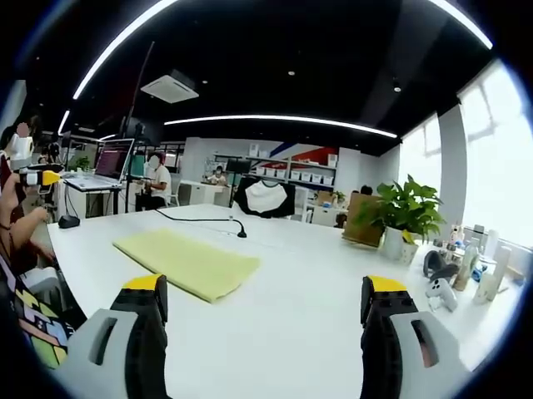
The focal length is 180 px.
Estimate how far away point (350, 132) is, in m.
4.275
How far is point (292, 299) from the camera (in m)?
0.307
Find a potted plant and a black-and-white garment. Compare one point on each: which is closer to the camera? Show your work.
Potted plant: at (405, 208), depth ≈ 52.5 cm
Black-and-white garment: at (260, 199), depth ≈ 133.0 cm
Comparison: 52.5 < 133.0
Closer to the camera: potted plant
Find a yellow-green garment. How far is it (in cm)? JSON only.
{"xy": [208, 272], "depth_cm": 35.8}
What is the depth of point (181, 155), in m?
5.942
